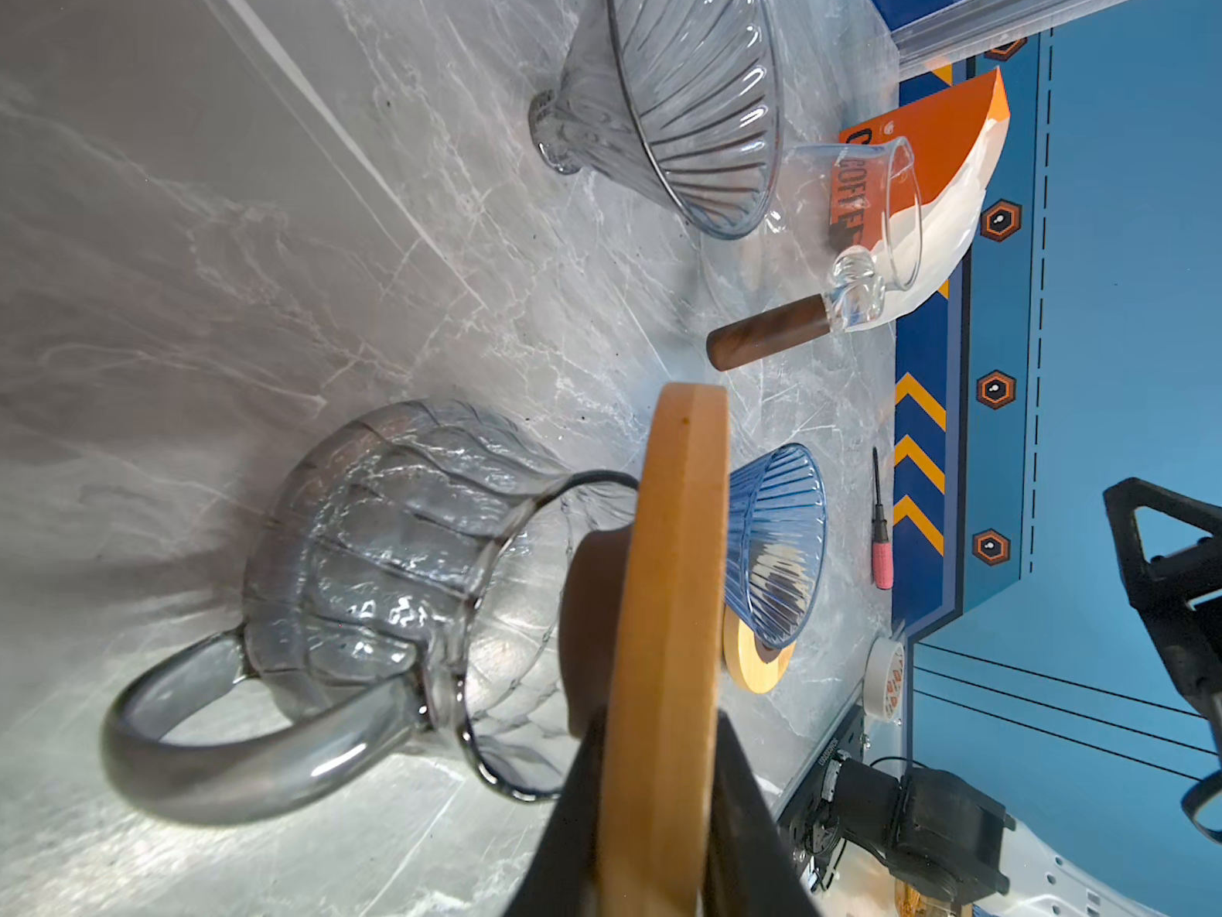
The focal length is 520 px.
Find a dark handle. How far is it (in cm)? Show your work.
Position in the image: (788, 325)
Endpoints: (708, 354), (826, 312)
Size in the image = √((826 − 708)² + (354 − 312)²) = 125 px
Physical size ≈ 6.4 cm
Depth = focal length × physical size ÷ size in the image = 520 × 6.4 ÷ 125 = 26.6 cm
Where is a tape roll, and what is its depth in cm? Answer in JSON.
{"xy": [757, 667], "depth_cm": 35.6}
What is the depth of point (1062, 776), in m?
0.68
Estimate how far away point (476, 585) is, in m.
0.11
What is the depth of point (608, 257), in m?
0.26
